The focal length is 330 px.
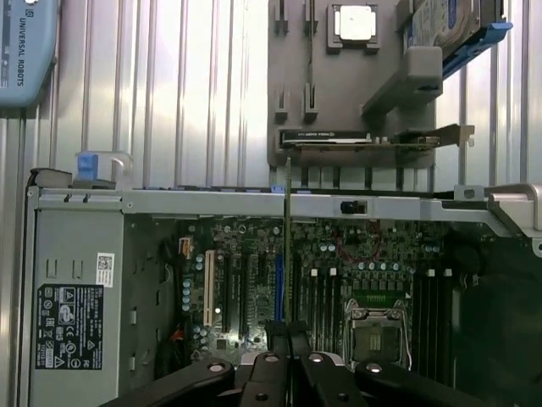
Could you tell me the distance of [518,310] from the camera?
285 millimetres

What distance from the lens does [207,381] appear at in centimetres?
9.2

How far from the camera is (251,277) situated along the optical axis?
0.395 meters

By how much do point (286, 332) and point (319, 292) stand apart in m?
0.268

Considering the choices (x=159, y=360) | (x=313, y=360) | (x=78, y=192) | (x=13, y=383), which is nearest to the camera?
(x=313, y=360)

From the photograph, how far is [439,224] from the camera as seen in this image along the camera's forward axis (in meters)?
0.398

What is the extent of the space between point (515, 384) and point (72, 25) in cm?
61.8

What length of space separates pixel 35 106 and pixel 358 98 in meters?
0.405

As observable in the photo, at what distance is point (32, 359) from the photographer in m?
0.248

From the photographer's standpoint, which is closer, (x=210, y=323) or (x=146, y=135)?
(x=210, y=323)

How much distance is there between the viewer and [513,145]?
0.423 m

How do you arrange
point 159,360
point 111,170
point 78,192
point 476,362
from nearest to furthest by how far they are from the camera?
point 78,192, point 111,170, point 159,360, point 476,362

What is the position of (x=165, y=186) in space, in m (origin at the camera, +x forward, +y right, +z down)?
(0.416, -0.131, -0.026)

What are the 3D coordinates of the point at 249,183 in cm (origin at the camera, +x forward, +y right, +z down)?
(41.5, -2.6, -3.0)

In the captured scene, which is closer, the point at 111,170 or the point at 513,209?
the point at 513,209

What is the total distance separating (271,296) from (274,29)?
32.9cm

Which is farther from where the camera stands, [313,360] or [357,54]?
[357,54]

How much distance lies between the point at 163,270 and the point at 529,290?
33.6 centimetres

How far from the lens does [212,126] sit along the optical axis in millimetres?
417

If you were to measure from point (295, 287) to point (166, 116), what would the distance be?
26.5 centimetres

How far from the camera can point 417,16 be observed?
0.372 metres

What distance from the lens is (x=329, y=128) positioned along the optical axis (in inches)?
16.12

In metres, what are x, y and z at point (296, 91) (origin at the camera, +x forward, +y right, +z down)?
(0.411, 0.033, -0.142)
